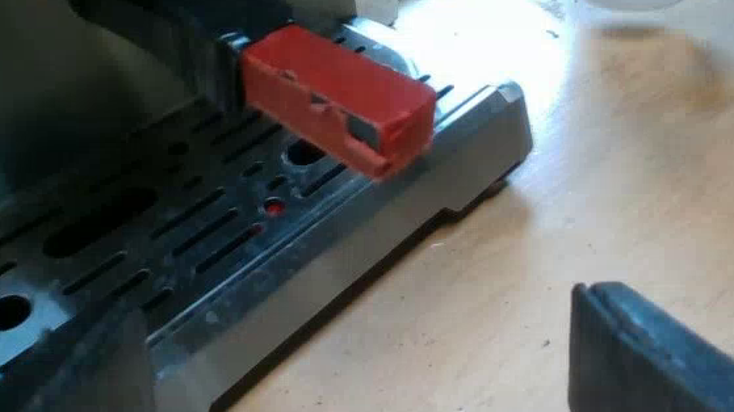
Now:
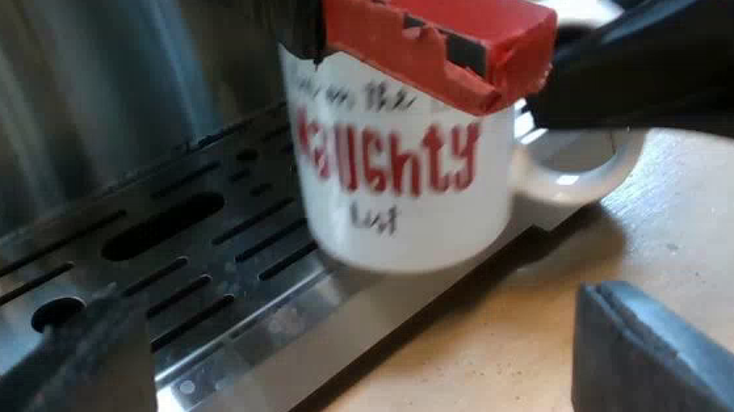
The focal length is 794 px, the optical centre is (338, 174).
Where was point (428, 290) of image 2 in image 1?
[349, 273]
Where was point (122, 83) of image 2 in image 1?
[55, 86]
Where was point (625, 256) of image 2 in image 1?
[528, 230]
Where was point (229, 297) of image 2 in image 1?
[167, 290]
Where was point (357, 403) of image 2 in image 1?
[288, 376]
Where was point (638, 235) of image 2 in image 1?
[539, 210]
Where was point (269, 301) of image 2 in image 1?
[206, 293]
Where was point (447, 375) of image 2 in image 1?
[368, 347]
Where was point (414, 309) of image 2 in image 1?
[337, 290]
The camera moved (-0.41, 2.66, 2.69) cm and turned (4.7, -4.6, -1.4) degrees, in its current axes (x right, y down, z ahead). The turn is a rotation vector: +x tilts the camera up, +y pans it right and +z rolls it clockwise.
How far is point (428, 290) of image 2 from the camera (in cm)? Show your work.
Same point in image 1: (349, 273)
Lens distortion: small
Corrected for the turn = (349, 273) rotated by (-4.7, 4.6, 1.4) degrees = (410, 342)
Shift in y = 342 - 290 = 52 px
Pixels from centre = 342 - 174 = 168 px
Depth = (focal length · move down - pixels from centre · move ahead) / shift = (794 · 2.66 - 168 · 2.69) / 52 = (2112.04 - 451.92) / 52 = 1660.12 / 52 = 31.9 cm
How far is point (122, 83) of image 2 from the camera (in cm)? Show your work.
Same point in image 1: (55, 86)
Lens distortion: small
Corrected for the turn = (55, 86) rotated by (-4.7, 4.6, 1.4) degrees = (128, 147)
Shift in y = 147 - 83 = 64 px
Pixels from centre = 147 - 174 = -27 px
Depth = (focal length · move down - pixels from centre · move ahead) / shift = (794 · 2.66 - (-27) · 2.69) / 64 = (2112.04 - (-72.63)) / 64 = 2184.67 / 64 = 34.1 cm
